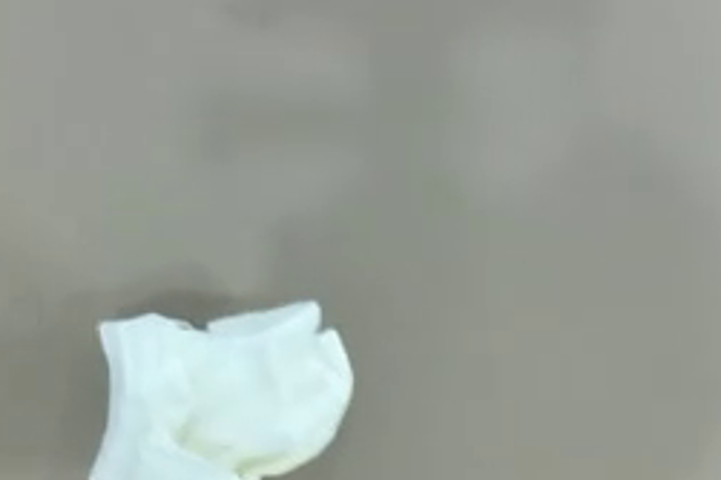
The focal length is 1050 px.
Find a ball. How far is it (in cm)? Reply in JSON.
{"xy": [225, 406], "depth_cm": 21.1}
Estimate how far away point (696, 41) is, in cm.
22.2
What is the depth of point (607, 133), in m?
0.23
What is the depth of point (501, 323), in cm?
23.3
